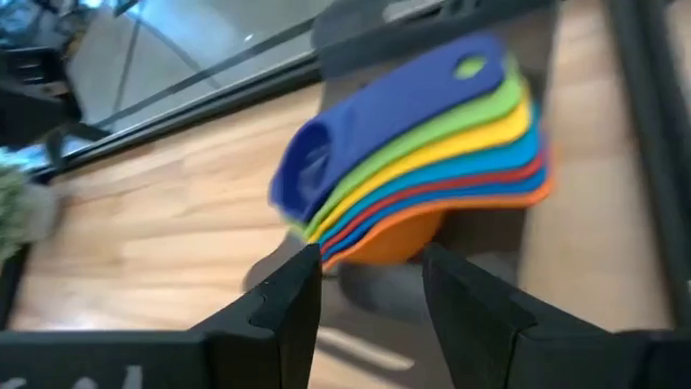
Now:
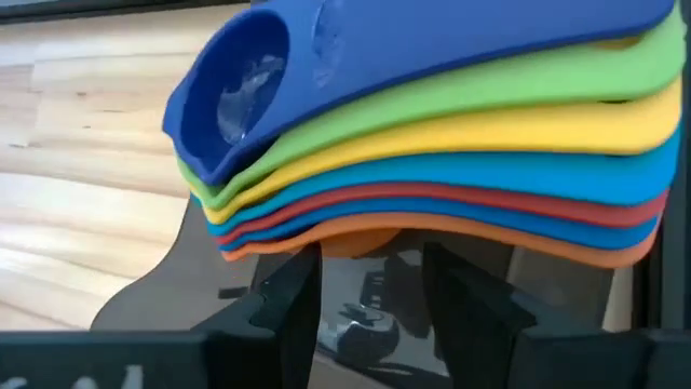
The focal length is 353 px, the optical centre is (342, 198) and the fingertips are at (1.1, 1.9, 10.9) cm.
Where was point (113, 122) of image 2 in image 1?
[240, 185]
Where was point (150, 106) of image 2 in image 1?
[262, 169]
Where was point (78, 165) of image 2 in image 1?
[219, 220]
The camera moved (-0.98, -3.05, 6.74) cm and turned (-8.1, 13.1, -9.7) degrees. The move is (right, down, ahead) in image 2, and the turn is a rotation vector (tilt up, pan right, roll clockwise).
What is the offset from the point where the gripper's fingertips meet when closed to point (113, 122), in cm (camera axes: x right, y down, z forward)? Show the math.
Match in image 1: (240, 185)
Lens distortion: small
With the camera's turn undone = (240, 185) rotated by (8.1, -13.1, 9.7) degrees = (150, 104)
Disparity in x = 150 - 113 = 37 px
Pixels from centre = 150 - 342 = -192 px
Depth = (focal length * move right - pixels from centre * move ahead) / disparity = (353 * (-0.98) - (-192) * 6.74) / 37 = (-345.94 - (-1294.08)) / 37 = 948.14 / 37 = 25.6 cm
Right of the camera ~ -16.8 cm
Down from the camera ~ -5.6 cm
From the fingertips = (right, down, depth) - fingertips = (-16.8, -5.6, 25.6) - (1.1, 1.9, 10.9) = (-17.9, -7.5, 14.7) cm
If I closed now, would that point be between the fingertips? no
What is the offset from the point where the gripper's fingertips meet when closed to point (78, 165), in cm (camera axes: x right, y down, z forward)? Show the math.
Match in image 1: (219, 220)
Lens distortion: too large to triangulate
Estimated depth ~ 25.3 cm
Right of the camera ~ -19.2 cm
Down from the camera ~ -2.4 cm
From the fingertips = (right, down, depth) - fingertips = (-19.2, -2.4, 25.3) - (1.1, 1.9, 10.9) = (-20.3, -4.3, 14.4) cm
If I closed now, would that point be between the fingertips? no
